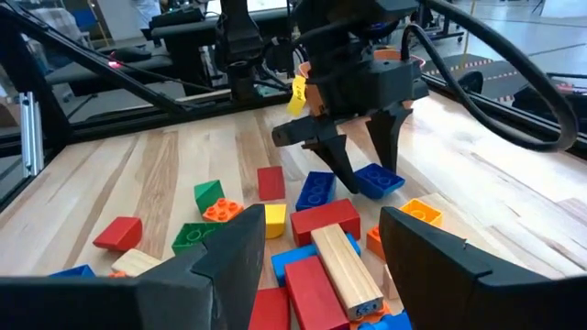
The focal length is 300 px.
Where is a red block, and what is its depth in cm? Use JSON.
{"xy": [321, 314], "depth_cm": 19.4}
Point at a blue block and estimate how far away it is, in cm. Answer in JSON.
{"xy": [316, 195], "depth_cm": 31.4}
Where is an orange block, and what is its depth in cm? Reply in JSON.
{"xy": [223, 211], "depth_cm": 30.9}
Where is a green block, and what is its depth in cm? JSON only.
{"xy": [194, 232], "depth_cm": 28.9}
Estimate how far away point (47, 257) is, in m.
0.310
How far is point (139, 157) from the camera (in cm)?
48.8
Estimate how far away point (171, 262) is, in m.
0.063
